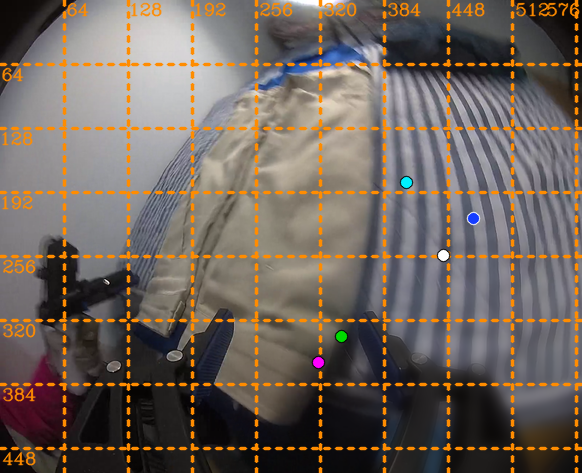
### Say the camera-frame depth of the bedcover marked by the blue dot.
Roughly 12.1cm.

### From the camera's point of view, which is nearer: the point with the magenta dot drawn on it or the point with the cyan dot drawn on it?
The point with the magenta dot drawn on it.

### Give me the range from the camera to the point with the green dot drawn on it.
Roughly 13.3cm.

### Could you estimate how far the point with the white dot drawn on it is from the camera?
Roughly 12.8cm.

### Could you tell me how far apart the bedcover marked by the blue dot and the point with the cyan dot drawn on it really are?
Roughly 6.7cm.

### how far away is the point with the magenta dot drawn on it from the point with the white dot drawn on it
Roughly 11.0cm.

